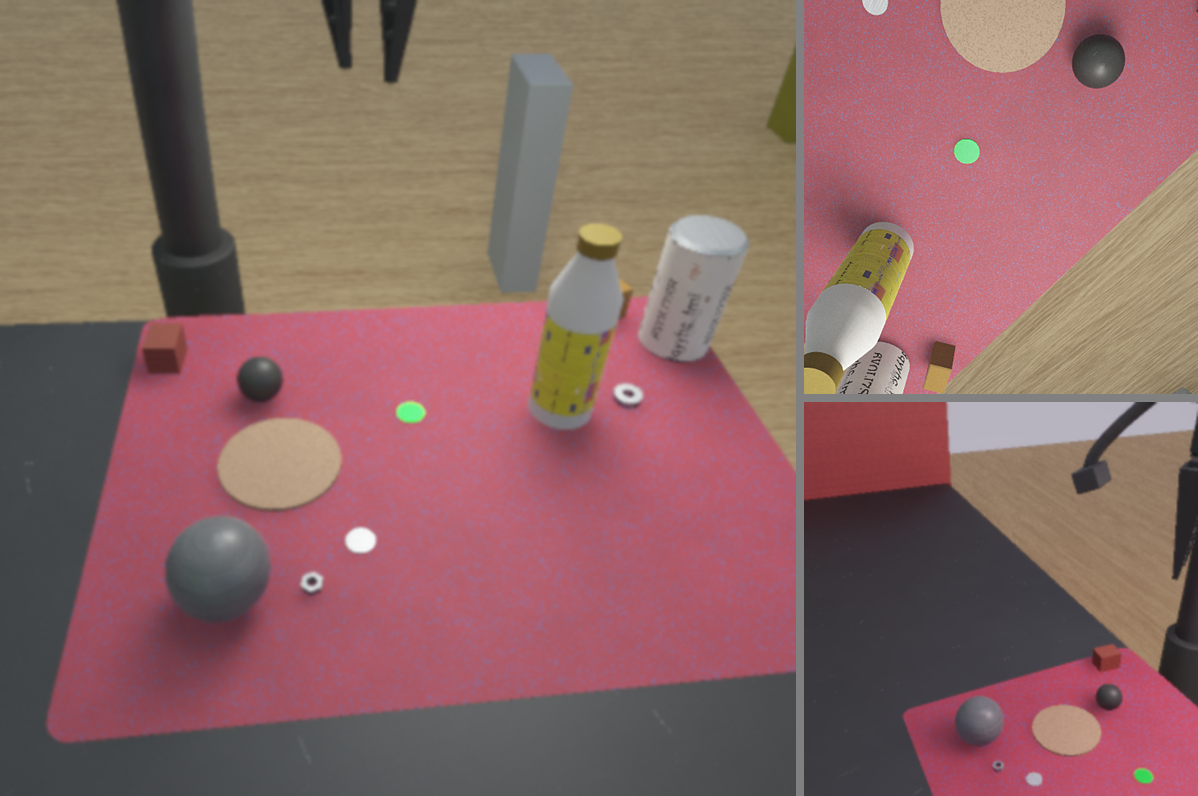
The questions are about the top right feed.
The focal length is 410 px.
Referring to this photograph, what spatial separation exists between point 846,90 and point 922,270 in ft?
0.626

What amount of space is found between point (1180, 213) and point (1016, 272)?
876 millimetres

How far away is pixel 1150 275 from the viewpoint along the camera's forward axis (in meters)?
1.231

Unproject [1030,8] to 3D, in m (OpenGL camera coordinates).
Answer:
(0.023, 0.146, -0.315)

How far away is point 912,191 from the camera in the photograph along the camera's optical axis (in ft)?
1.257

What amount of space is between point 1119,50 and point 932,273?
0.273 meters

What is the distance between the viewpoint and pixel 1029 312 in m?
1.296

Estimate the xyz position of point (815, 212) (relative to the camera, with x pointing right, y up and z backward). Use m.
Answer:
(-0.183, -0.015, -0.394)

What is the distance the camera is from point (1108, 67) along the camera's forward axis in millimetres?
298

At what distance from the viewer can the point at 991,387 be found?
143.4cm

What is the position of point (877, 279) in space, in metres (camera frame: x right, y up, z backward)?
(-0.098, -0.066, -0.322)

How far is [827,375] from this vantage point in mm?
248

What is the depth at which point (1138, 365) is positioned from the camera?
4.516 ft

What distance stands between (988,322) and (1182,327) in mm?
1084

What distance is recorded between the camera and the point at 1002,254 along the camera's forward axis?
0.409m

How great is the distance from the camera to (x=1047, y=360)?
137.7 cm

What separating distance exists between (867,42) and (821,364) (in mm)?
245
